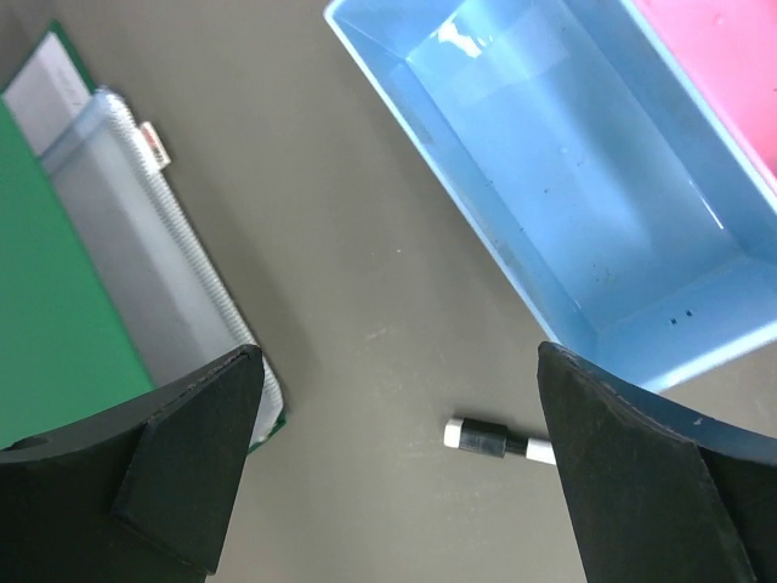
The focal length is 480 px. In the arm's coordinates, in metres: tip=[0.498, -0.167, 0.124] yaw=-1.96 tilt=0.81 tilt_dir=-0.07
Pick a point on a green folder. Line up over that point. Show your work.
Green folder: pixel (71, 364)
Where the gripper would land: (460, 309)
Offset right in the picture ~ -0.177 m
Offset up in the picture ~ -0.024 m
Picture right, in the arm's axes = (cos(yaw), sin(yaw)) = (cos(-1.96), sin(-1.96)) = (-0.379, -0.925)
Picture up, in the arm's axes = (-sin(yaw), cos(yaw)) = (0.925, -0.379)
Move = offset right * picture right + offset up * picture up = -0.177 * (-0.379, -0.925) + (-0.024) * (0.925, -0.379) = (0.045, 0.173) m
Goal = tip + move = (0.498, -0.167) + (0.045, 0.173) = (0.543, 0.006) m
Distance to move = sqrt(0.045**2 + 0.173**2) = 0.179 m
Already lined up (within 0.02 m)? 0.179 >= 0.02, so no
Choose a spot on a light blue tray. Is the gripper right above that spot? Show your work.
Light blue tray: pixel (578, 151)
Where the gripper would land: (460, 309)
Offset right in the picture ~ 0.054 m
Offset up in the picture ~ 0.073 m
Picture right, in the arm's axes = (cos(yaw), sin(yaw)) = (cos(-1.96), sin(-1.96)) = (-0.379, -0.925)
Picture up, in the arm's axes = (-sin(yaw), cos(yaw)) = (0.925, -0.379)
Move = offset right * picture right + offset up * picture up = 0.054 * (-0.379, -0.925) + 0.073 * (0.925, -0.379) = (0.047, -0.078) m
Goal = tip + move = (0.498, -0.167) + (0.047, -0.078) = (0.545, -0.245) m
Distance to move = sqrt(0.047**2 + (-0.078)**2) = 0.091 m
Lined up (within 0.02 m)? 0.091 >= 0.02, so no
